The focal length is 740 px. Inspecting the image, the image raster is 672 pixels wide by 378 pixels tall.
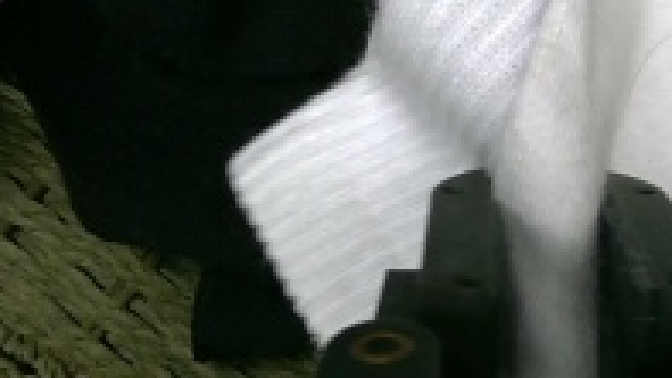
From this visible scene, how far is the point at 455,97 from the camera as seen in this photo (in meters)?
0.10

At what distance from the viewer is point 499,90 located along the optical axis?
0.314 ft

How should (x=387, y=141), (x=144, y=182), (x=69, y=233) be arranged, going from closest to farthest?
(x=387, y=141) → (x=144, y=182) → (x=69, y=233)

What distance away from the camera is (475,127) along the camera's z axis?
0.330ft

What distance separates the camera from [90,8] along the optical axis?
0.14 meters

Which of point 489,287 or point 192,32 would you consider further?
point 192,32

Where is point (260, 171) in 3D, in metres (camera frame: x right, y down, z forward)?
(-0.012, -0.003, 0.129)

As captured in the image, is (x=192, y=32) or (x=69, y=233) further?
(x=69, y=233)

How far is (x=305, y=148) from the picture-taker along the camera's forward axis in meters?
0.12

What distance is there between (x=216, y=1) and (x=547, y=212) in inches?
2.78

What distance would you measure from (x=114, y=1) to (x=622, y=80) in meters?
0.08

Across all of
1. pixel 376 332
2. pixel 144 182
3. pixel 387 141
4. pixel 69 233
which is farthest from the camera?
pixel 69 233

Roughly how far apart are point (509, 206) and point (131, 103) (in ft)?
0.26

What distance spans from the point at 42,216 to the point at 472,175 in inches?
3.90

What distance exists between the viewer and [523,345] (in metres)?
0.10

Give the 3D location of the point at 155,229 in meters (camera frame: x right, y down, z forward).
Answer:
(-0.031, 0.007, 0.138)

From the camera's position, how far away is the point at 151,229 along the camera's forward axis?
13.8 cm

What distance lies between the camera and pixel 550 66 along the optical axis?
0.09 meters

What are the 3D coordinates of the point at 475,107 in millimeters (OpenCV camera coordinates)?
(19, -11, 99)

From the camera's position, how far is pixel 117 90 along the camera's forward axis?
14.7 cm

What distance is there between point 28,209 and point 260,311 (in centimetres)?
5.5

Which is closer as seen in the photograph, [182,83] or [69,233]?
[182,83]
